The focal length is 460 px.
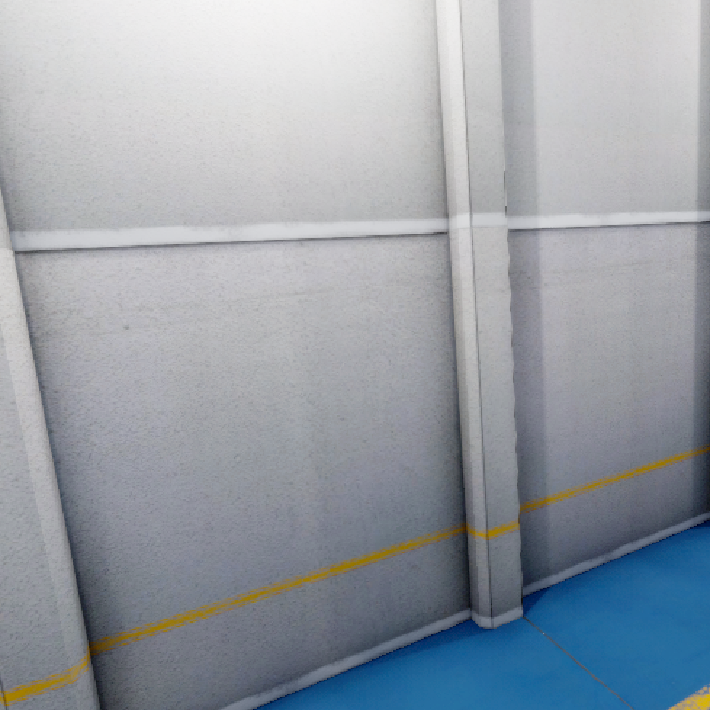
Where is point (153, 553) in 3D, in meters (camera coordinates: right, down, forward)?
(-1.58, 1.56, 3.61)

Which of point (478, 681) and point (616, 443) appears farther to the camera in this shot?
point (616, 443)

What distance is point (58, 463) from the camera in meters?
3.31

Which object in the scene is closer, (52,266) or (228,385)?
(52,266)

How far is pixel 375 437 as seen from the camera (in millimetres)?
4269

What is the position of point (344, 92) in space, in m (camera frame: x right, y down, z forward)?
(-0.09, -2.17, 3.87)

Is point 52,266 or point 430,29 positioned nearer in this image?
point 52,266

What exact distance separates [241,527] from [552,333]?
12.0ft

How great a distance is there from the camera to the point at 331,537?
13.8ft

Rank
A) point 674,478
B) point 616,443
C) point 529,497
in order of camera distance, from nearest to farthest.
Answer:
point 529,497
point 616,443
point 674,478

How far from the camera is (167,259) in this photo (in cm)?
347

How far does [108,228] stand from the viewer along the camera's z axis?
330 centimetres

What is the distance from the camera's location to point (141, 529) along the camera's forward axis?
3.56 meters

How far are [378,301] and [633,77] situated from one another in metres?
3.91

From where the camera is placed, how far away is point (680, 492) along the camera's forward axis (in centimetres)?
608

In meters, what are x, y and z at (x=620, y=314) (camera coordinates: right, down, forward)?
(3.05, -0.46, 5.35)

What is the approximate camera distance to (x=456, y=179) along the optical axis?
4.18 m

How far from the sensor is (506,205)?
4320 mm

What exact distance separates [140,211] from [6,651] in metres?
3.13

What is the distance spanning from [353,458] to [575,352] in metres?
2.80

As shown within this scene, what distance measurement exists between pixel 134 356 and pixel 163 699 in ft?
9.19

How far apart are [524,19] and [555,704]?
20.2ft

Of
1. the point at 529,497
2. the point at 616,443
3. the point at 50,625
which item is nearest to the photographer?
the point at 50,625
